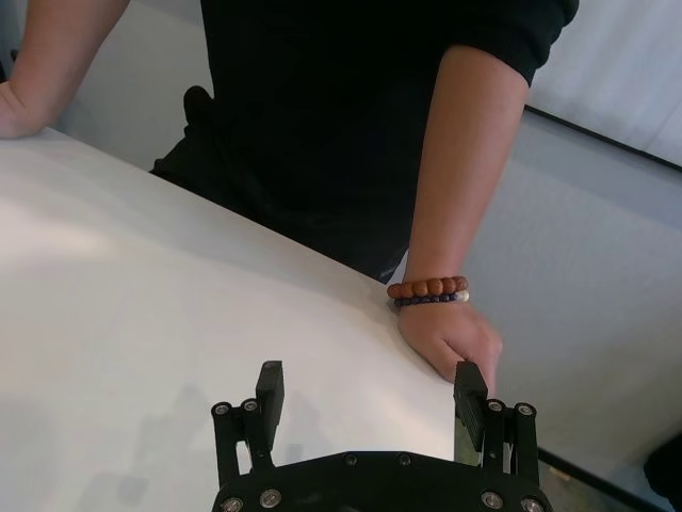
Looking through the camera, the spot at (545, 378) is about 1.35 metres away.
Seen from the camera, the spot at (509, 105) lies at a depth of 0.35 metres.
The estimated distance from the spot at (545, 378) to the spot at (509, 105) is 1.24 metres.
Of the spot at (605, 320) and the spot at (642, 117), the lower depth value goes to the spot at (642, 117).
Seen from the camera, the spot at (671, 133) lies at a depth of 1.01 metres.
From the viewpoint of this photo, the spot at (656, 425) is 1.29 metres away.
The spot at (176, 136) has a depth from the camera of 1.44 metres.
